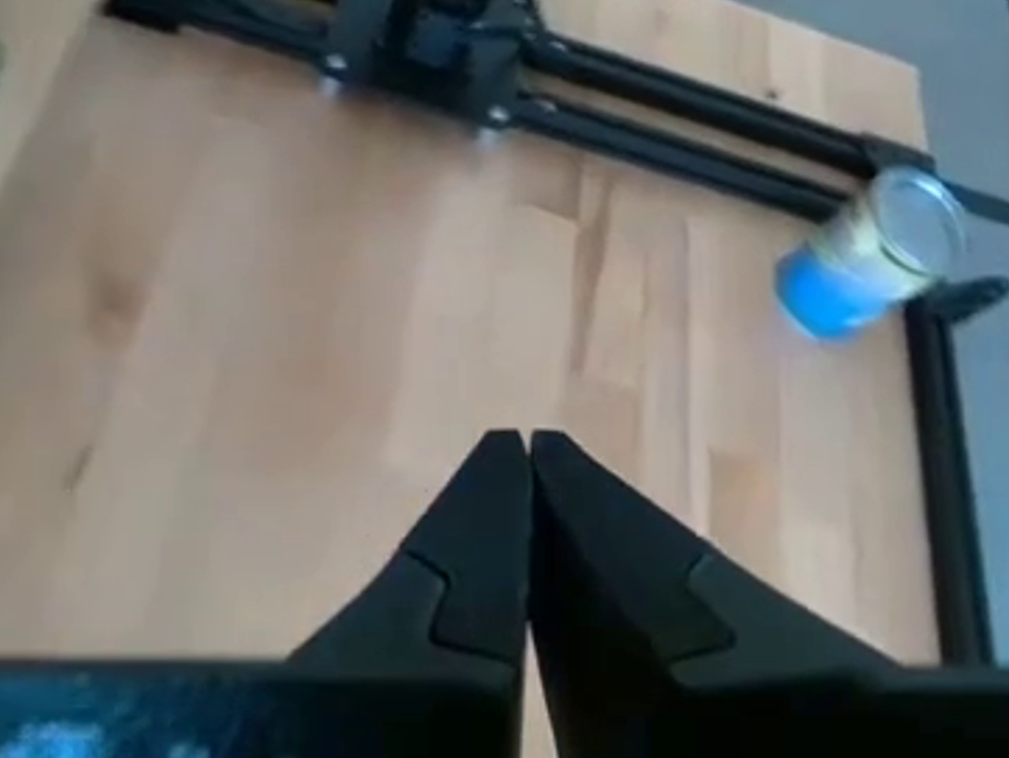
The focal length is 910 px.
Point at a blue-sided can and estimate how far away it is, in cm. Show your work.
Pixel: (879, 255)
Edges: (836, 215), (909, 297)
Size in the image = √((909 − 836)² + (297 − 215)²) = 110 px
Actual size ≈ 6.3 cm
Depth = focal length × actual size / size in the image = 910 × 6.3 / 110 = 52.1 cm
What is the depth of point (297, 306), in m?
0.50
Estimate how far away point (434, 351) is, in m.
0.51
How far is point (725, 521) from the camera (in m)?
0.52
